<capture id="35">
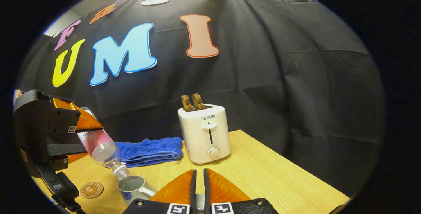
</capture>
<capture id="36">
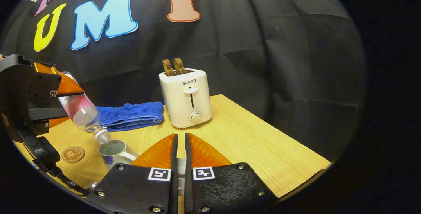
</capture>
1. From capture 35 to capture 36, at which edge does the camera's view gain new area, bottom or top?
bottom
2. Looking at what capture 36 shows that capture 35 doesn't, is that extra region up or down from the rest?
down
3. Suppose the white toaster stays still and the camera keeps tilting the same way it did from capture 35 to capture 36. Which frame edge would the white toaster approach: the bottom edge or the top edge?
the top edge
